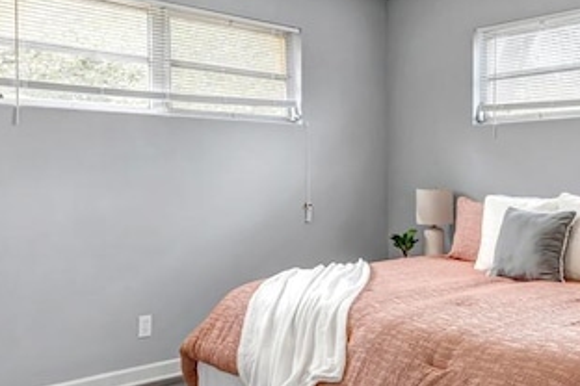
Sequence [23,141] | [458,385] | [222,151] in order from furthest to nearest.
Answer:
[222,151], [23,141], [458,385]

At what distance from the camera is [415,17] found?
507 cm

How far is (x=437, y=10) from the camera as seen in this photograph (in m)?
4.89

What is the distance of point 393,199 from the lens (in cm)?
527

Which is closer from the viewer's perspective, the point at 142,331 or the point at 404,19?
the point at 142,331

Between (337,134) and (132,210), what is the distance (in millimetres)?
1646

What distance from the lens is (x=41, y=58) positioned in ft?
12.6

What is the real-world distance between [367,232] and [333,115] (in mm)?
962

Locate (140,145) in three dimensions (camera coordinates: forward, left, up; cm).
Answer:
(409, 85, 28)

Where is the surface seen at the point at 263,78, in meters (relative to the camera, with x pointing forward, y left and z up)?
(4.67, 0.17, 0.79)

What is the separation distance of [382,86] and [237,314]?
9.34 ft

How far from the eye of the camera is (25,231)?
12.3 feet

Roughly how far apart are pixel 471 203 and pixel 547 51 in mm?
1141

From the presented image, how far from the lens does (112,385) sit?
400cm

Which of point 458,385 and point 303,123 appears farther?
point 303,123

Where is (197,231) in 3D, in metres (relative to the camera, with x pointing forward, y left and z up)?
(4.31, 0.55, -0.24)

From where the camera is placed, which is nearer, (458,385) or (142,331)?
(458,385)

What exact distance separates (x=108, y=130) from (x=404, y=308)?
2226mm

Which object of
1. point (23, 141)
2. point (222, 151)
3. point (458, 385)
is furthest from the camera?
point (222, 151)

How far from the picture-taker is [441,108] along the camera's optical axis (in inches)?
191

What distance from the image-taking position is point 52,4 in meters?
3.87

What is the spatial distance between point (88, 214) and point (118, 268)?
0.36 meters

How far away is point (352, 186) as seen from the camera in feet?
16.7
